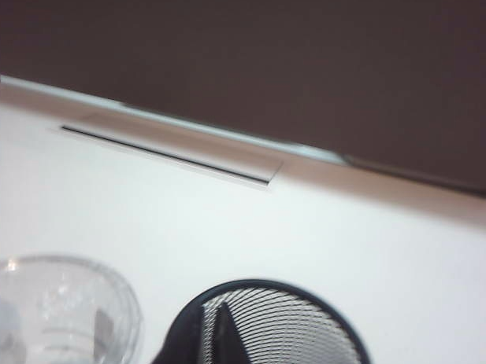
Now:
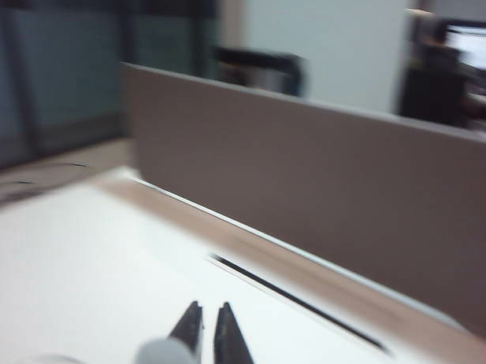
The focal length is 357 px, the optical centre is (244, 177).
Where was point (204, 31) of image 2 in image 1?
out of view
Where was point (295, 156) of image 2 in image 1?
out of view
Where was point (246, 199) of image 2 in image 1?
[96, 59]
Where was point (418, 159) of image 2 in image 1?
out of view
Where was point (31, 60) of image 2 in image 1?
out of view
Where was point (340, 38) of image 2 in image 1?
out of view
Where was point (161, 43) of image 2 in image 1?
out of view
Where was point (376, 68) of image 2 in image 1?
out of view
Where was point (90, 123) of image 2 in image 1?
out of view
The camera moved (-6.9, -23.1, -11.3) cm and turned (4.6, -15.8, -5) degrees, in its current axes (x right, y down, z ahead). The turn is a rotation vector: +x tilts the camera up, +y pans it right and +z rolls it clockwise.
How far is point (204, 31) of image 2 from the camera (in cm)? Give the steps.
Same point in image 1: out of view, so can't triangulate
Depth by eye ≈ 397.2 cm
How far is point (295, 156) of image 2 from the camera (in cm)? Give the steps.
Same point in image 1: out of view, so can't triangulate
Depth by eye ≈ 71.9 cm
